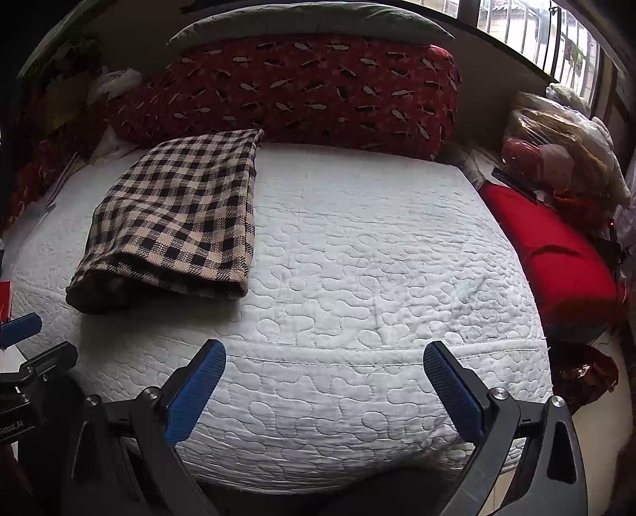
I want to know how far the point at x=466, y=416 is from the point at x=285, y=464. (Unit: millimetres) 184mm
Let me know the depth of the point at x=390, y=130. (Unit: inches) 20.6in
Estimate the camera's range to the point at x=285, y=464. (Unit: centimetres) 17.1cm
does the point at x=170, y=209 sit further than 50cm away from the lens no
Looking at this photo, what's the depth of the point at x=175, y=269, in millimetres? 189mm
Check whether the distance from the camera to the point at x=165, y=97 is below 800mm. yes
